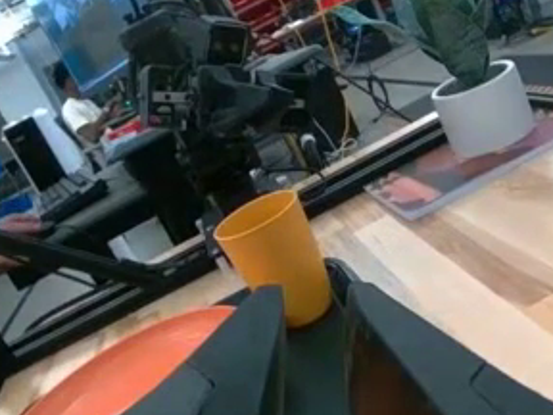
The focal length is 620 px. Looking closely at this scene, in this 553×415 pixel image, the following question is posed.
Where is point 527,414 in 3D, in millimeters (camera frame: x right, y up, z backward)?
(25, -21, -63)

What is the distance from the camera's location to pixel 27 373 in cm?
78.8

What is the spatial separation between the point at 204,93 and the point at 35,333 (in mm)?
486

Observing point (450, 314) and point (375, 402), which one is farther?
point (450, 314)

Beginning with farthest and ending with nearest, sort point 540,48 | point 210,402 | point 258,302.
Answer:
point 540,48 → point 258,302 → point 210,402

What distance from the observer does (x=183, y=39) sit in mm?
636

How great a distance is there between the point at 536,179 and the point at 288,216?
0.794 ft

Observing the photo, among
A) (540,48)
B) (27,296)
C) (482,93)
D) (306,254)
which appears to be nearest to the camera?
(306,254)

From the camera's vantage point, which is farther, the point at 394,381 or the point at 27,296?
the point at 27,296

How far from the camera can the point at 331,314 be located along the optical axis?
537 millimetres

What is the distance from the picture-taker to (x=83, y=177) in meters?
1.470

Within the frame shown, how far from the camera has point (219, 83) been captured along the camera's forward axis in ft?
1.940

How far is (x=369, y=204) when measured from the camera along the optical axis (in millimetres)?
733

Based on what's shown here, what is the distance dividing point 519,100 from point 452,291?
0.307 m

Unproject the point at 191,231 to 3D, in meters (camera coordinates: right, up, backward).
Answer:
(-0.171, -0.048, -1.237)

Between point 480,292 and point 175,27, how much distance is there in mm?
394

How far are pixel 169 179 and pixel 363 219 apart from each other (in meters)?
0.596

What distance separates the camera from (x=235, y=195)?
771 millimetres

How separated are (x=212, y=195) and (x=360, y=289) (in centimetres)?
67.9

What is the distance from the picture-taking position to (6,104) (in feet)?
15.086

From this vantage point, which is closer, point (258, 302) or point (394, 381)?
point (394, 381)

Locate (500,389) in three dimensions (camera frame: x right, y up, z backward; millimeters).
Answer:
(24, -20, -69)

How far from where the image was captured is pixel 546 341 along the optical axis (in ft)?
1.251
